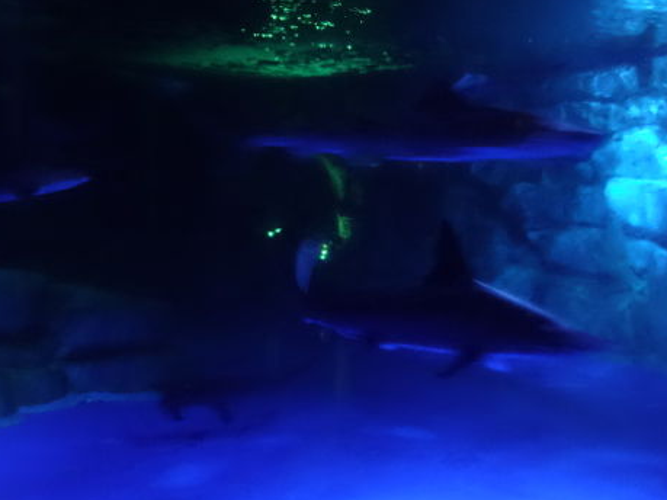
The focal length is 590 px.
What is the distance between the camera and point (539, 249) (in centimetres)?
1500

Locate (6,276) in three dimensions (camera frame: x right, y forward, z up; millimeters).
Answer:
(-5392, 9784, -446)

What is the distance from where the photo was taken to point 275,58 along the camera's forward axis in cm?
1291

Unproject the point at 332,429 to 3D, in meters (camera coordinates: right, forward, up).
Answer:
(-0.02, 7.94, -2.43)

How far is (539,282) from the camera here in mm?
14568

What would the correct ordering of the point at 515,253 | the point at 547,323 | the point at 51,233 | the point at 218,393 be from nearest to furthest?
the point at 547,323 < the point at 218,393 < the point at 51,233 < the point at 515,253

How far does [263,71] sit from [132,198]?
4.47 m

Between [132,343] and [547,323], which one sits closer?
[547,323]

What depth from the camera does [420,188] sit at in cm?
1340

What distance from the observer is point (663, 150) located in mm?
18203

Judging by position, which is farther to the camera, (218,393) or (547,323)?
(218,393)

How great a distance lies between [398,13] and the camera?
12.1 meters

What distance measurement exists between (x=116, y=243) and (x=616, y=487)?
9.05 m

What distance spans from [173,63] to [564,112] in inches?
436

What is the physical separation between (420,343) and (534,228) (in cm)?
1197

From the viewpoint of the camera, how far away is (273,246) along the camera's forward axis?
11656 millimetres

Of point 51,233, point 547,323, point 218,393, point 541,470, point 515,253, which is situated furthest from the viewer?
point 515,253

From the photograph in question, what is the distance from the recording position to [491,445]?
7.47m

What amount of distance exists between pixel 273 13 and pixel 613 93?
1189cm

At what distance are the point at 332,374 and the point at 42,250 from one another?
5.71 metres

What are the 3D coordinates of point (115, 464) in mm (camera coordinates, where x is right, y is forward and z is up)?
(-2448, 6626, -2410)

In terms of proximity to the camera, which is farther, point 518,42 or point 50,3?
point 518,42

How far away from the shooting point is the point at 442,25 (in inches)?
543
